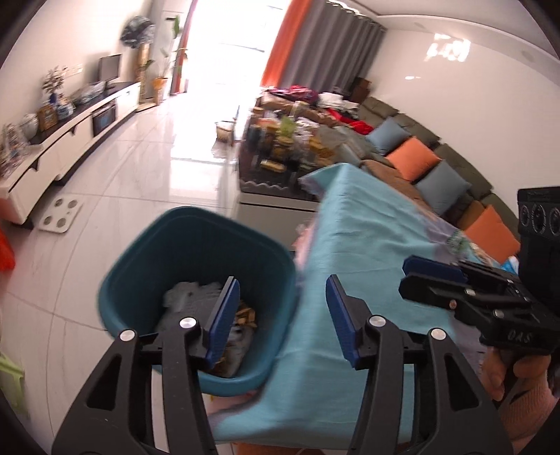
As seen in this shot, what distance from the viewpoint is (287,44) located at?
229.6 centimetres

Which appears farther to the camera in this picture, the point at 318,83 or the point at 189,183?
the point at 318,83

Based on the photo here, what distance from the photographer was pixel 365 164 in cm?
156.8

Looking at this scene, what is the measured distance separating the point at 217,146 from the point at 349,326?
1.875 m

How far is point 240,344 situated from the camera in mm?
233

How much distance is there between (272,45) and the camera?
231.3 cm

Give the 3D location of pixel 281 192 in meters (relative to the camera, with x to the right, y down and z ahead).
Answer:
(-0.007, -0.123, 0.790)

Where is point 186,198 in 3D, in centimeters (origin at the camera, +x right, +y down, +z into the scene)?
(-56.4, -15.5, 115.9)

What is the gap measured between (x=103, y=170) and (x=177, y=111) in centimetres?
141.8

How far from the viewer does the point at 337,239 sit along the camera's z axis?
8.50 inches

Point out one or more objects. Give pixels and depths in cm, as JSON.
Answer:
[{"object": "teal bin", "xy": [147, 252], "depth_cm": 20.3}]

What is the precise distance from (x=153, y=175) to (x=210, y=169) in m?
0.416

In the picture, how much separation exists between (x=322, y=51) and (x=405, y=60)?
123.8 cm

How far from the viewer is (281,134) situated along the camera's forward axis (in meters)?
1.027

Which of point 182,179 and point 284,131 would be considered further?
point 182,179

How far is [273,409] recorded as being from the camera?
9.7 cm

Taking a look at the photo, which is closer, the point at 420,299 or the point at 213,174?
the point at 420,299

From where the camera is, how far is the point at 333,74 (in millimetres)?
2715
